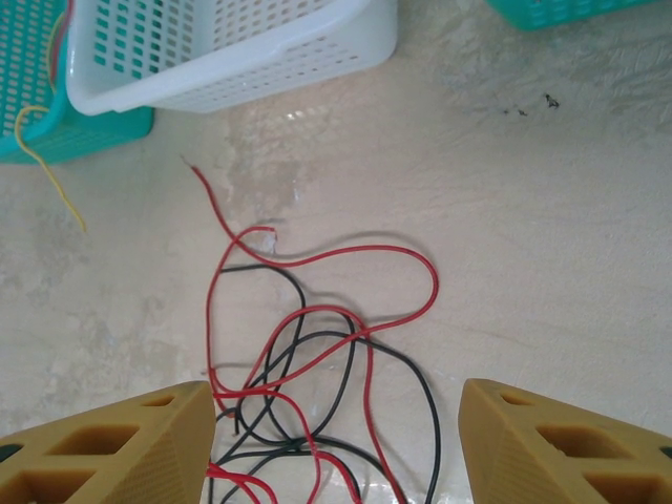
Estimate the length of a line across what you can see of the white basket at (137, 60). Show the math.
Real size: about 23.9 cm
Edges: (68, 57), (387, 57)
Size in the image = 387 - 68 = 319 px
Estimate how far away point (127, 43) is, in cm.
33.7
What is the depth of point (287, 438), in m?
0.301
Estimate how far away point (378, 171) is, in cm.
29.1
